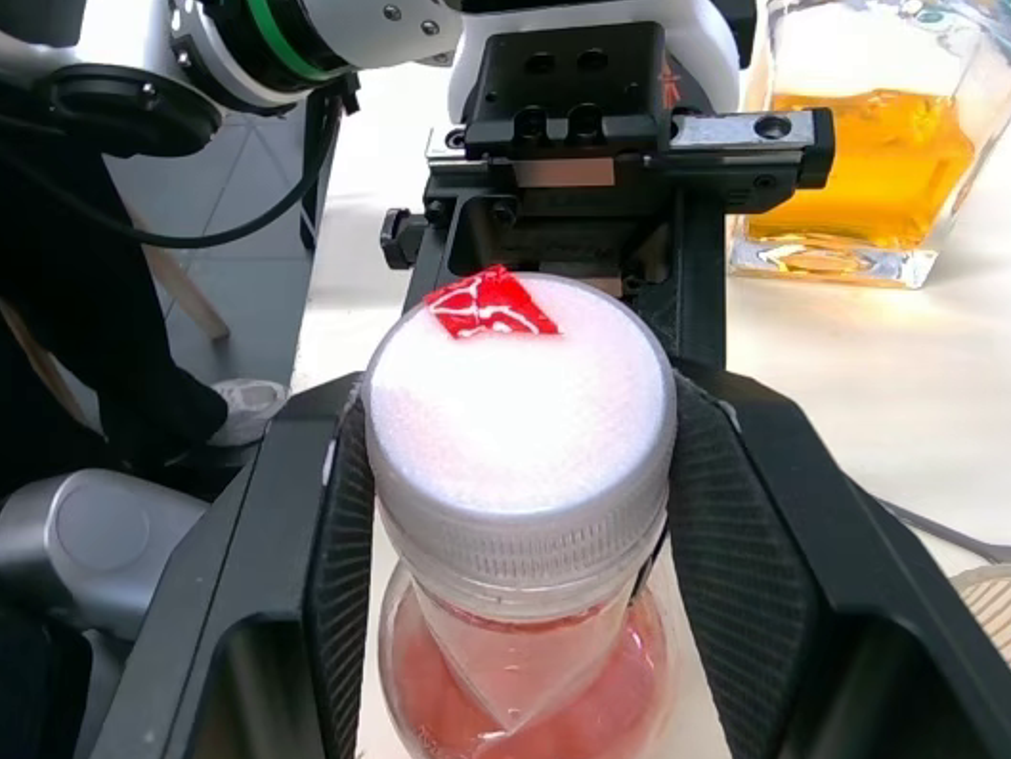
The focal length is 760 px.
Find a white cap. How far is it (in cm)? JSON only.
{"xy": [522, 446], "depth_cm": 8.1}
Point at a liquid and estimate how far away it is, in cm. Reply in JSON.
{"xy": [904, 153], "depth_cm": 29.5}
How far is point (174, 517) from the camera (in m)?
0.455
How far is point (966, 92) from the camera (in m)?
0.277
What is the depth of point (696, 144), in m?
0.132
